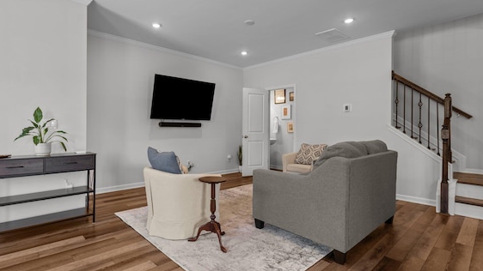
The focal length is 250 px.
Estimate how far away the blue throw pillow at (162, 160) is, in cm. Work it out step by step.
Edge pixels: (147, 157), (180, 164)
Real span ≈ 35.6 cm
Span in the image = √((180 − 147)² + (164 − 157)²) = 34 px
Depth = focal length × real span / span in the image = 250 × 35.6 / 34 = 261.8 cm
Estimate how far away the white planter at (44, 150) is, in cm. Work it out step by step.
Edge pixels: (34, 149), (51, 149)
Real span ≈ 18.8 cm
Span in the image = 51 − 34 = 17 px
Depth = focal length × real span / span in the image = 250 × 18.8 / 17 = 276.5 cm
